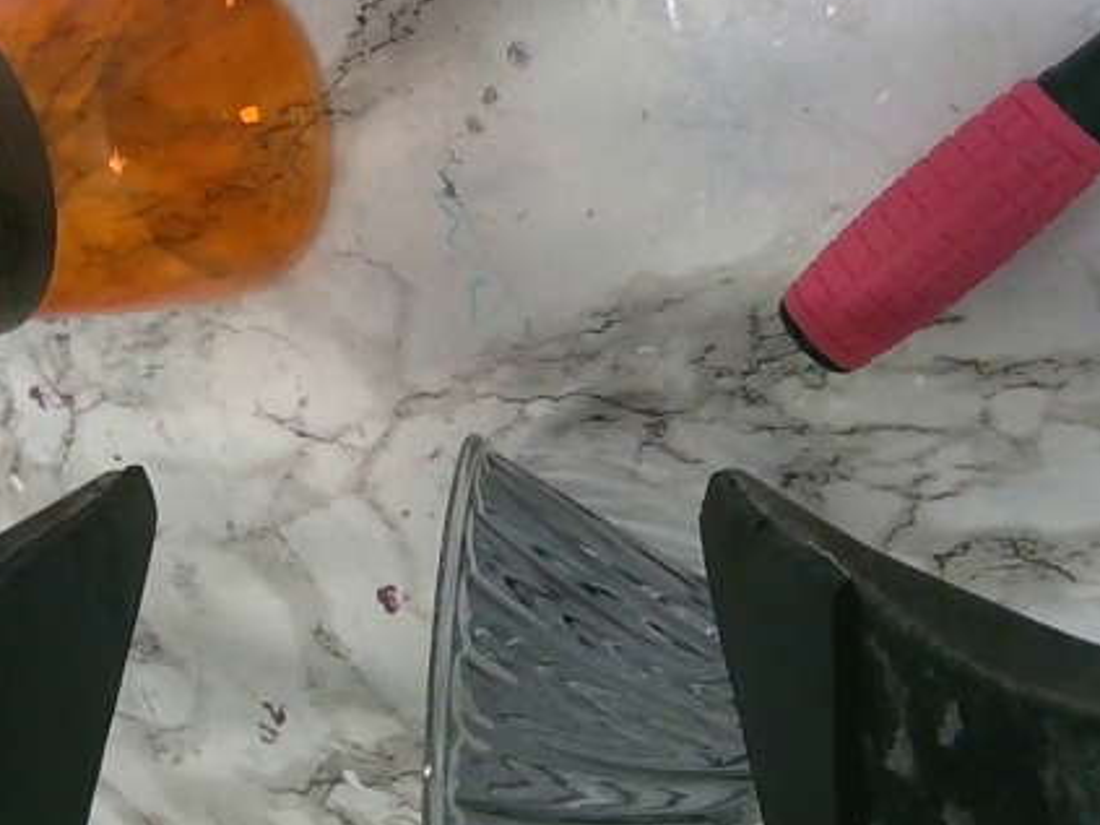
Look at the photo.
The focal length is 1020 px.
Does the pink handle at column 1007, row 173 measure wider than 0.4 in across? Write 1 for yes and 0 for no.
1
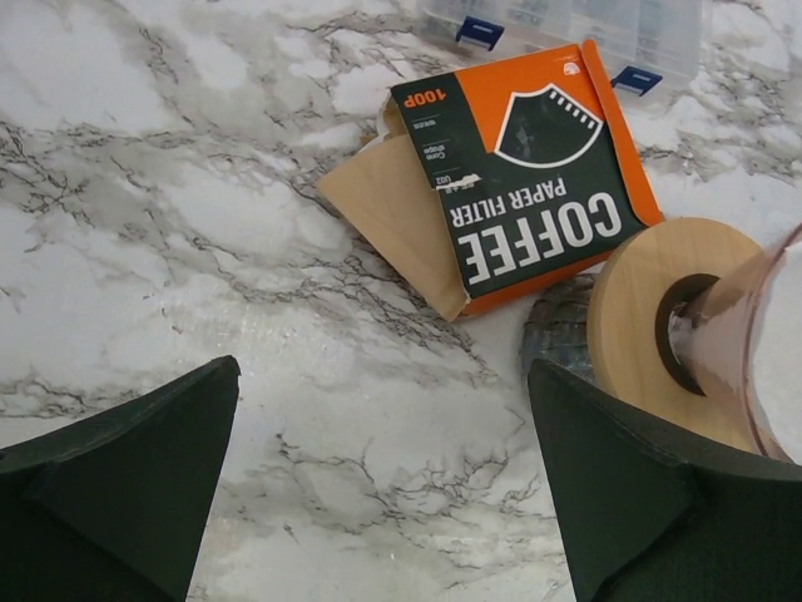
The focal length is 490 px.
Does the box at column 499, row 182 measure wider than 5.3 in across? Write 1 for yes and 0 for no.
1
